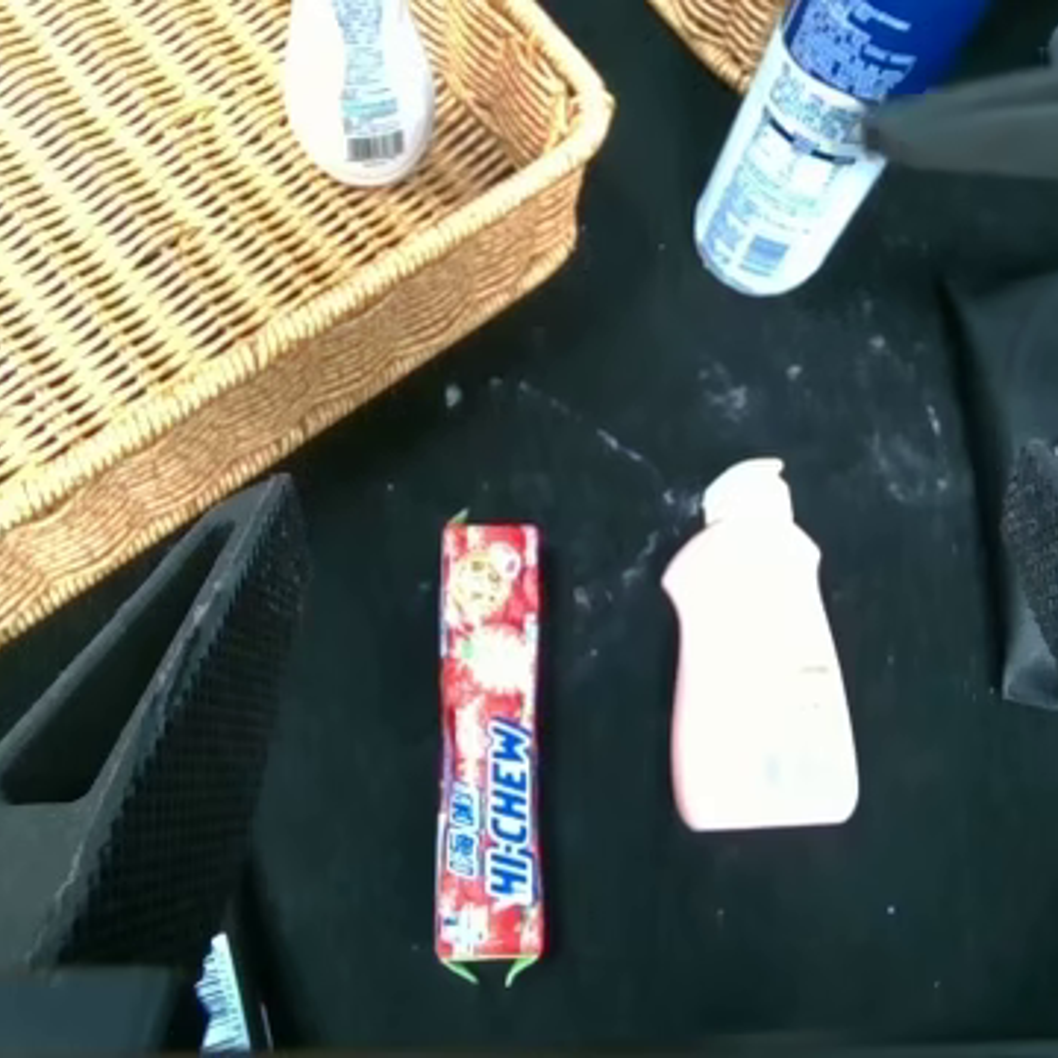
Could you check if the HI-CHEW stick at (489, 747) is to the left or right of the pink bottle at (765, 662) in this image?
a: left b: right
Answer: a
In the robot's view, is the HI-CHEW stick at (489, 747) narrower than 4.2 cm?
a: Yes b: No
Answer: a
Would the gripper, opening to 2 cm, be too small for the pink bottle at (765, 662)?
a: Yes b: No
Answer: a
